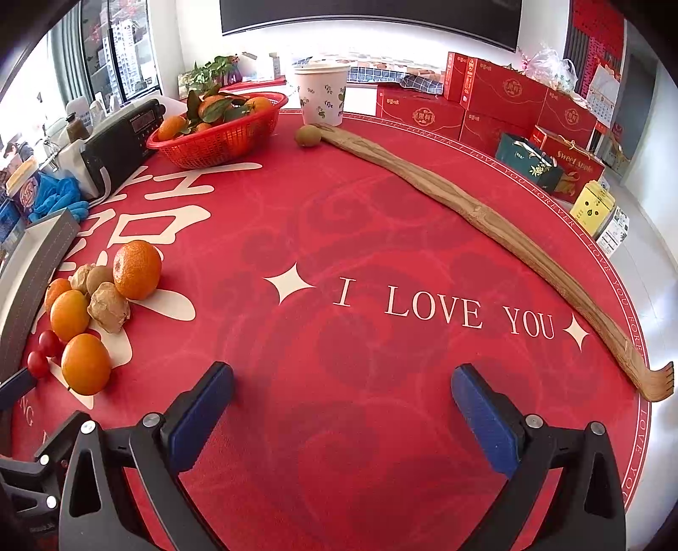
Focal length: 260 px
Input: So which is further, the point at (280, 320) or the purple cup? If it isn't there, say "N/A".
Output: N/A
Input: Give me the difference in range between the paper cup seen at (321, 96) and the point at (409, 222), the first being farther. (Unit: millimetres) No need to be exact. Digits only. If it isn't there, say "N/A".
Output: 71
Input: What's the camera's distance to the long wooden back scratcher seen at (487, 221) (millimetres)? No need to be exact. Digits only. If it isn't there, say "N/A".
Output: 167
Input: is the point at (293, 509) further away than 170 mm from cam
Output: no
